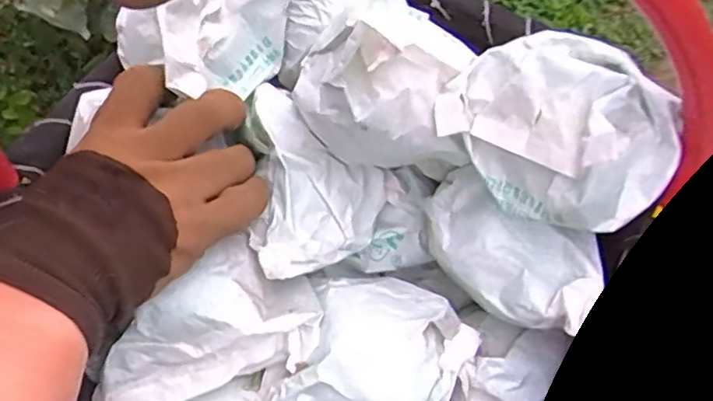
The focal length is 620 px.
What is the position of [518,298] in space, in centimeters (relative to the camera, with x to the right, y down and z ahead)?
(8.5, 5.1, 32.4)

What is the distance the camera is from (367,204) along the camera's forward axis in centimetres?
37.6

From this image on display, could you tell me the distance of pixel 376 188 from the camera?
38.0 cm

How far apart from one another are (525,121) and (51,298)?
22.8 cm

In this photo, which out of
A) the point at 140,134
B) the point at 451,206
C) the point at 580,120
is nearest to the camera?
the point at 580,120

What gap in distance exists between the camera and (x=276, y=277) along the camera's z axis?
1.098 ft

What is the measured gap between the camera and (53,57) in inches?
62.46

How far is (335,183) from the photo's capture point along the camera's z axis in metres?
0.363

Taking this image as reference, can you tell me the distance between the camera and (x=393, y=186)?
0.391 metres

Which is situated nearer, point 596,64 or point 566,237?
point 596,64

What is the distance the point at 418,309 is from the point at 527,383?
75 mm

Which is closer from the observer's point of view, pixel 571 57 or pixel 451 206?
pixel 571 57

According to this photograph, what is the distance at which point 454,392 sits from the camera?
0.348 m

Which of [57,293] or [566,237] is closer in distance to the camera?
[57,293]

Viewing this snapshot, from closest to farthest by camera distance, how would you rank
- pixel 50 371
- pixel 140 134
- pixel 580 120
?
pixel 50 371
pixel 580 120
pixel 140 134

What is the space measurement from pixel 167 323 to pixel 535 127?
21.1 cm

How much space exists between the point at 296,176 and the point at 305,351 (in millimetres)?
98

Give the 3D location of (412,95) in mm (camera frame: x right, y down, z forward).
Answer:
(29, -54, 317)

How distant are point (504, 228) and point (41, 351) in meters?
0.230

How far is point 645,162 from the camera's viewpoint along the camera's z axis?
0.940ft

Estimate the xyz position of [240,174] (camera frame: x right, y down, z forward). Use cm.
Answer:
(-6.2, -1.4, 33.0)

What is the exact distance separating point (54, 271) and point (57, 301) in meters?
0.013

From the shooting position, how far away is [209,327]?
320 mm
